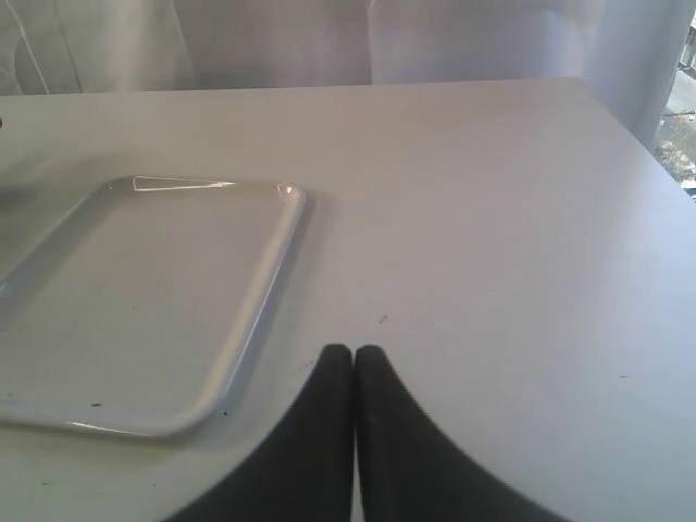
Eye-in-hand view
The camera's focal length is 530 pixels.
Q1. How far from the camera would you say the surface at (46, 333) is? (Unit: cm)
A1. 37.3

Q2. Can you estimate how far the surface at (586, 501) is from the surface at (469, 382)? (Unit: cm)
A2. 8.6

Q3. What depth does the camera see the surface at (660, 401) at? (Unit: cm)
A3. 31.0

Q4. Where along the depth axis is the surface at (144, 21), counting from the camera? (Unit: cm)
A4. 71.2

Q5. does the camera sit more than 36 centimetres from the surface at (586, 501)
Return a boolean.
A5. False

